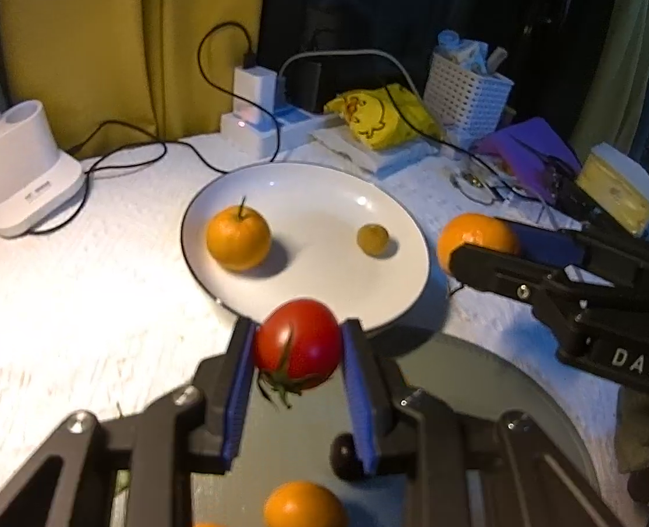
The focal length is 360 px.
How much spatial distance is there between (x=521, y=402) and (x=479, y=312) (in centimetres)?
8.3

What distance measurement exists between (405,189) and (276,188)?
0.15m

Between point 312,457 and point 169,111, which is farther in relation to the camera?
point 169,111

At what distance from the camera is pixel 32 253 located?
0.686 feet

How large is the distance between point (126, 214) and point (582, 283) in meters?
0.31

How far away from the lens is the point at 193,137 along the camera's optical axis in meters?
0.37

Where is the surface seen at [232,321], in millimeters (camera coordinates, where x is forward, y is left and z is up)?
(218, 58, -37)

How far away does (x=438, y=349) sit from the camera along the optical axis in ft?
0.76

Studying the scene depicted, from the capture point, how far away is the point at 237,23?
29.1 centimetres

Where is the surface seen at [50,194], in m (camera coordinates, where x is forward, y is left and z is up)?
(0.233, 0.230, 0.055)

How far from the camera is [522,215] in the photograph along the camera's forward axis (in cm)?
36.4

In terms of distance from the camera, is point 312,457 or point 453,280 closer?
point 312,457

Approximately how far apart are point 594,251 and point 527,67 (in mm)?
972

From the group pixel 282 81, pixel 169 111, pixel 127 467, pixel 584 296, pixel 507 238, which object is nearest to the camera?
pixel 127 467

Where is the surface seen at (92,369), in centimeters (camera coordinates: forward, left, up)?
(16.8, 13.2, -6.4)

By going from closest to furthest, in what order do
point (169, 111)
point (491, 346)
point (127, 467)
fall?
point (127, 467) < point (491, 346) < point (169, 111)

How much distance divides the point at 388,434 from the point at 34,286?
250 mm

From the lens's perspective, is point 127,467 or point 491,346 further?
point 491,346

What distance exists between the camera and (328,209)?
0.993 ft

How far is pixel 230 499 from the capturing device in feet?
0.46

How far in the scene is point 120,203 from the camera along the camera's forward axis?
27.1 centimetres

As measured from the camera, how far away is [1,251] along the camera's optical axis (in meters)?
0.20

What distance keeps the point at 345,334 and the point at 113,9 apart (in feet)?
1.03
